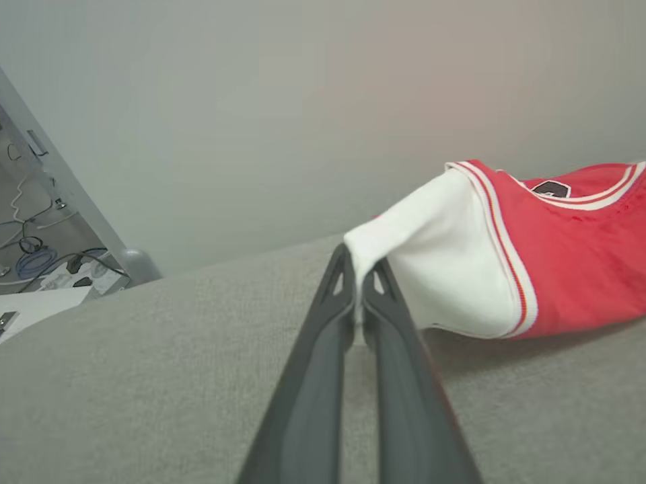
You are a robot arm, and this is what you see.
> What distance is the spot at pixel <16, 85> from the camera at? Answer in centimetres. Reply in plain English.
Its depth is about 38.2cm.
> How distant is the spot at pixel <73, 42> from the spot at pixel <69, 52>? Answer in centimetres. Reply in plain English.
About 1.4cm.
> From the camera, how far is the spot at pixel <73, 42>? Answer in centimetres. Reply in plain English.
It's 36.2cm away.
